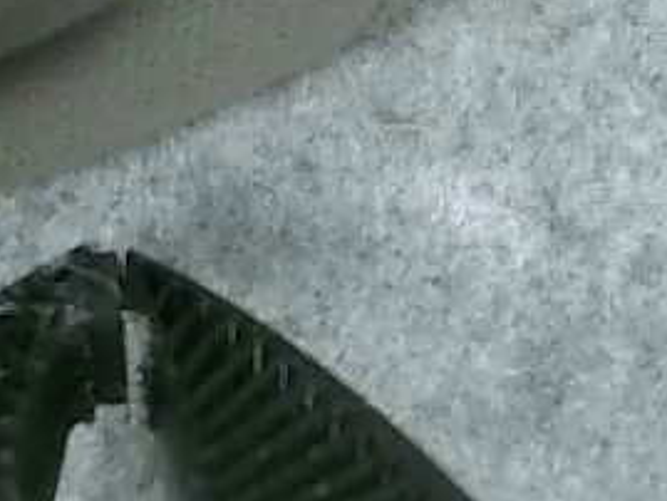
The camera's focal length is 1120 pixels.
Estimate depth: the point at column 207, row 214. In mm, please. roughly 140 millimeters
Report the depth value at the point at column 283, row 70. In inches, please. roughly 4.9 inches
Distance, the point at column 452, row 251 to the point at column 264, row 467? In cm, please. roughly 5.4 centimeters
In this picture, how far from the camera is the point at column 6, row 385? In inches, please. roughly 4.1 inches
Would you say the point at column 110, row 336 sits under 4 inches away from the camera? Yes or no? no
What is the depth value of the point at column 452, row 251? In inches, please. roughly 5.8 inches
